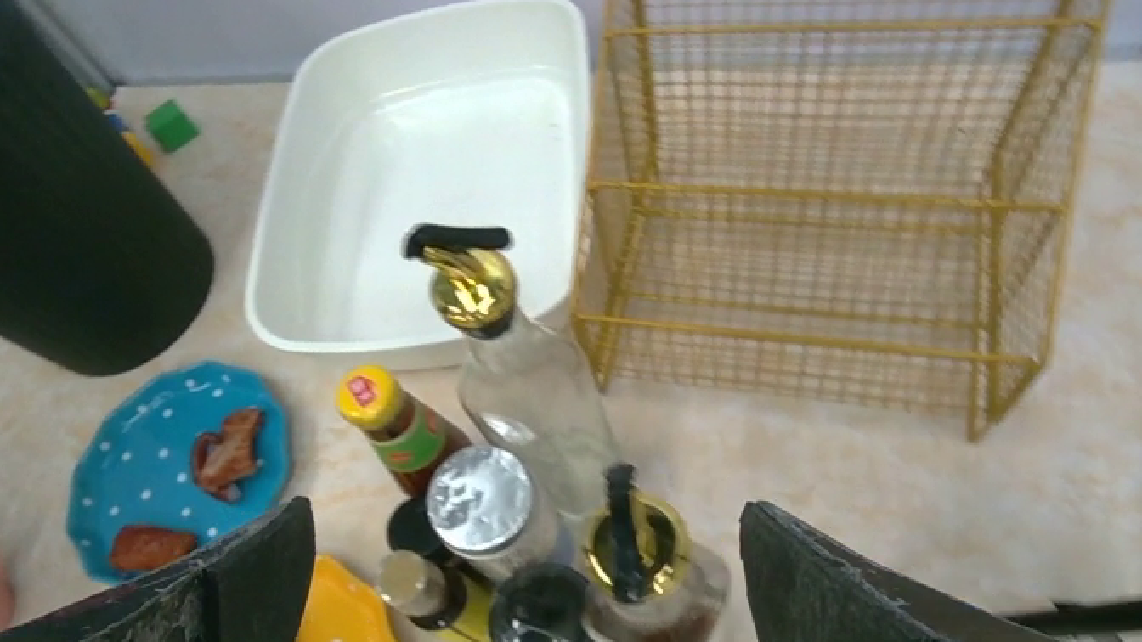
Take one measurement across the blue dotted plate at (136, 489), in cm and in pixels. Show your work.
Physical size ≈ 19.6 cm
Edges: (68, 511), (285, 414)
Apparent size = sqrt((285 - 68)^2 + (511 - 414)^2) = 238 px
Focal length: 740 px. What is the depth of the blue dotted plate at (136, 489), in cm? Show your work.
Distance = focal length * physical size / apparent size = 740 * 19.6 / 238 = 60.9 cm
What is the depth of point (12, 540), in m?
0.62
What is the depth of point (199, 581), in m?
0.10
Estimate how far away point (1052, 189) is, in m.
0.44
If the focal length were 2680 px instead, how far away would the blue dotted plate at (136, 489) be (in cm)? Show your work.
Distance = focal length * physical size / apparent size = 2680 * 19.6 / 238 = 220.7 cm
